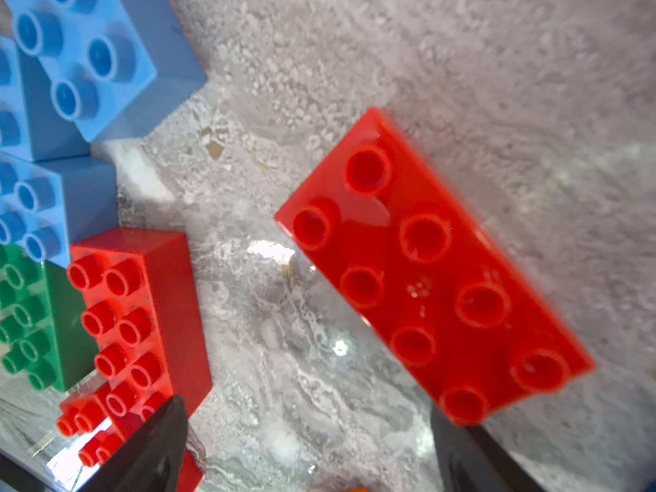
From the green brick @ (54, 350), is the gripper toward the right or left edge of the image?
right

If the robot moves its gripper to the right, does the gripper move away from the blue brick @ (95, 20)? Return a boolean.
true

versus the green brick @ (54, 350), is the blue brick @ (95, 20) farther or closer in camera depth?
closer

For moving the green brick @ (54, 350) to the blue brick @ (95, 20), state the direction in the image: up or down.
up

